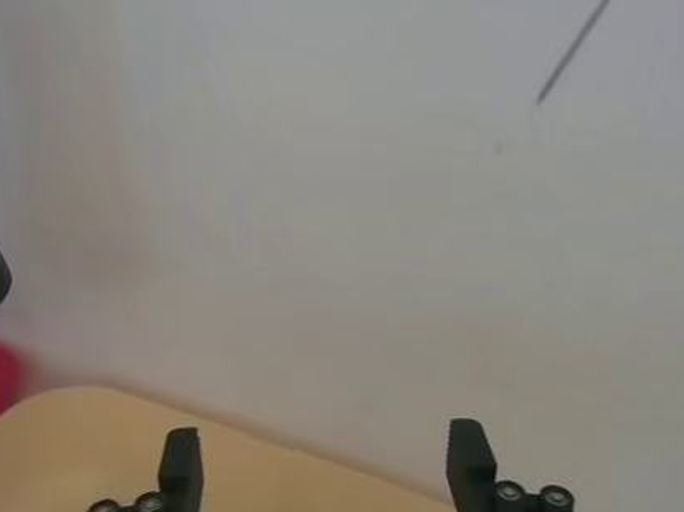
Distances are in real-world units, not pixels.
Operator: How far does the spot at x=207, y=337 sit from the spot at x=508, y=511?
Robot: 9.7 inches.
Operator: Given the spot at x=443, y=402 and the spot at x=610, y=284, return the one closer to the camera.
Robot: The spot at x=610, y=284.
Operator: the depth at the spot at x=293, y=114?
Robot: 11.4 inches.
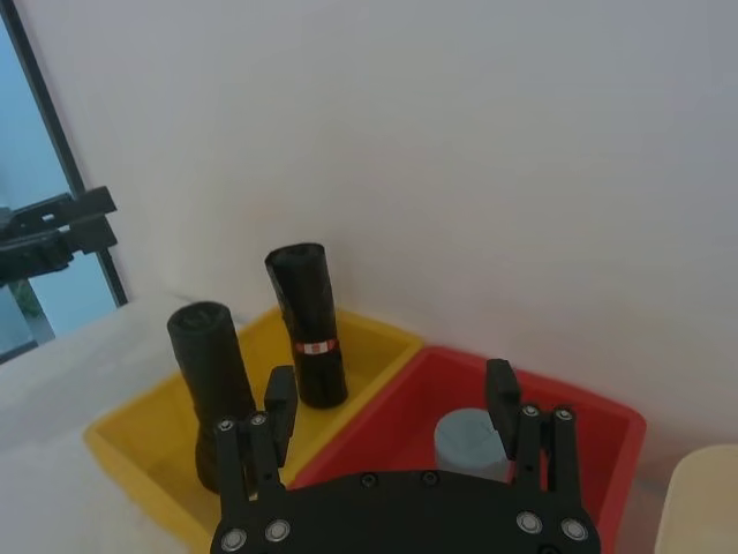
Operator: How far does the spot at x=700, y=347 sit from the spot at x=682, y=416?
Robot: 2.2 inches.
Operator: Given the spot at x=682, y=416 and the spot at x=221, y=173, return the one closer to the camera.
Robot: The spot at x=682, y=416.
Operator: the depth at the spot at x=217, y=74?
Robot: 17.1 inches.
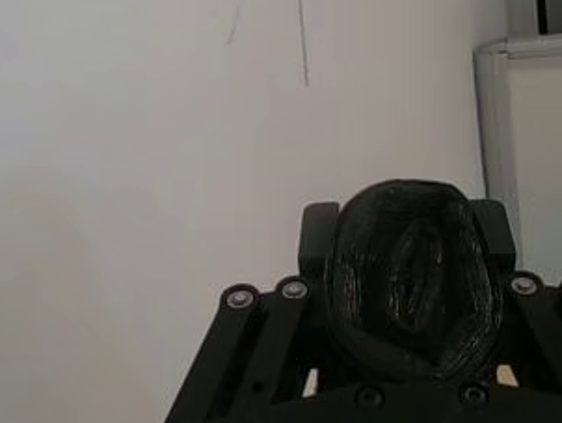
Operator: How far does the spot at x=51, y=207 sit from the spot at x=503, y=148?
Robot: 32.4 inches.
Operator: Given the spot at x=348, y=157 and the spot at x=559, y=90, return the one closer to the camera.
Robot: The spot at x=348, y=157.
Operator: the depth at the spot at x=8, y=88?
Robot: 8.6 inches.
